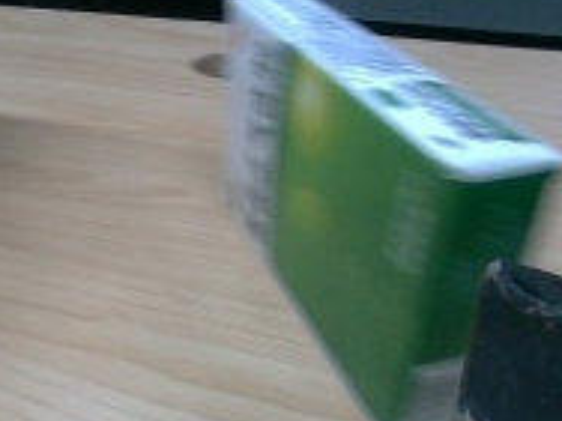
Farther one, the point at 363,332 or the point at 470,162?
point at 363,332
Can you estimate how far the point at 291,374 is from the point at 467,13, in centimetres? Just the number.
152.8
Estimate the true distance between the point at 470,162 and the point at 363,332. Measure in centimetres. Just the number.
6.6
